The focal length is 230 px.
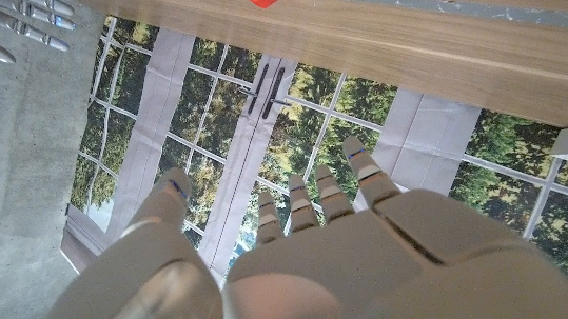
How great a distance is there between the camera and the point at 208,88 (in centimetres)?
66.4

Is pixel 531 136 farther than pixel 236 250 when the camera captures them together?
No

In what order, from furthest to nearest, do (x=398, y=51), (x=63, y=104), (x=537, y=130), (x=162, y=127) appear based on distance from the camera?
(x=63, y=104)
(x=162, y=127)
(x=537, y=130)
(x=398, y=51)

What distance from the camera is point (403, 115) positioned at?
50.7 cm

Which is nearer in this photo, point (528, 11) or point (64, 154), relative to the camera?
point (528, 11)

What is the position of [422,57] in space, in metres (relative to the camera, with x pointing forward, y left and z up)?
(0.361, -0.200, 0.136)

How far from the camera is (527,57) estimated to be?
28.4cm

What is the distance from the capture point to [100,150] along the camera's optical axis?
814 millimetres

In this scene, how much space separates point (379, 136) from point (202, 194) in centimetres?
47.3

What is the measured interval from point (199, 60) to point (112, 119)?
15.60 inches

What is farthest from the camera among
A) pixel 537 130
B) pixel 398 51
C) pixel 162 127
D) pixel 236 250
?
pixel 162 127

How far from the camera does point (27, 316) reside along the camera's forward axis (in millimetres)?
929

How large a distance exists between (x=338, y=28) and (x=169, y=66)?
0.572 m

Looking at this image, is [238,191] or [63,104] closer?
[238,191]

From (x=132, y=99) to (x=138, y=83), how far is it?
0.054 metres

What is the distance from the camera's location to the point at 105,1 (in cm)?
67.7

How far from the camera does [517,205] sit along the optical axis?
44.2cm

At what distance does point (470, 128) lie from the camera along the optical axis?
1.551 ft

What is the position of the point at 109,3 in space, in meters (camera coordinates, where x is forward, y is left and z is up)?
(0.688, 0.526, 0.429)

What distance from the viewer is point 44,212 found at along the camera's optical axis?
2.877ft

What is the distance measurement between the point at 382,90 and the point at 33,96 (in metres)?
1.085

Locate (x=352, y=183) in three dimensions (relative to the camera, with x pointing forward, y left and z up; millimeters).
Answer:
(524, -149, -50)

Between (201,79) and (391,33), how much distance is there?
52.0 centimetres
